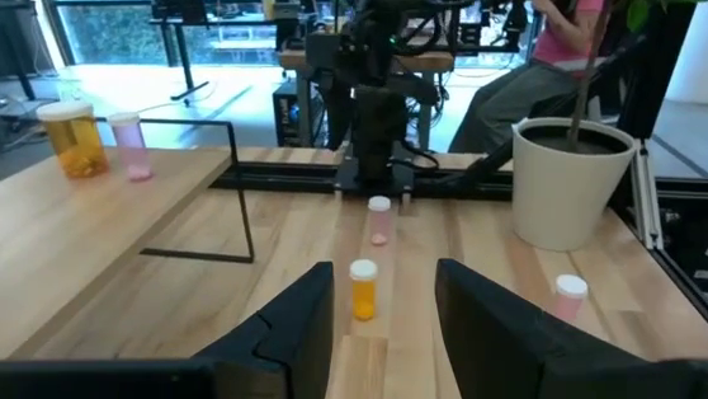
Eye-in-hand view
Give me the depth of the white pot at pixel x=567, y=177. (in centimeters) Answer in JSON.
Answer:
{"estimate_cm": 47.2}
For the log: distance between the white pot at pixel x=567, y=177 and point x=43, y=117? (in centimeters) Answer in JSON.
Answer:
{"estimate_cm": 53.5}
Distance of point x=112, y=384 from the lens? (in centimeters) Answer in JSON.
Answer:
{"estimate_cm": 3.5}
Quick one: depth of point x=43, y=117? (in centimeters) Answer in JSON.
Answer:
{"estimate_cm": 35.9}
how far away is point x=513, y=352 from the camera in this shot
(in centimeters) Answer in JSON.
Answer:
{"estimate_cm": 6.6}
Along the viewing direction, how far away is point x=390, y=315? (in centimeters) Answer in JSON.
Answer:
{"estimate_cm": 43.0}
